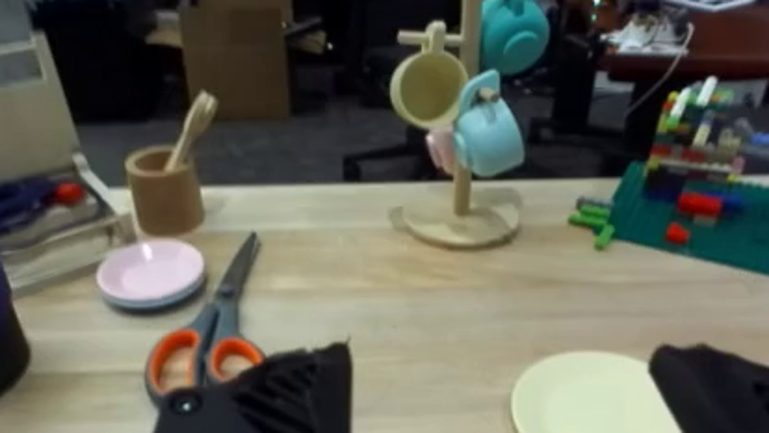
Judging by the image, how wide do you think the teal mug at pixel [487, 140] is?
roughly 4.5 cm
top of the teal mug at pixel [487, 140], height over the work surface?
roughly 13.3 cm
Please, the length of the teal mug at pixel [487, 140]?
roughly 6.8 cm
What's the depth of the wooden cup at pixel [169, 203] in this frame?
roughly 57.1 cm
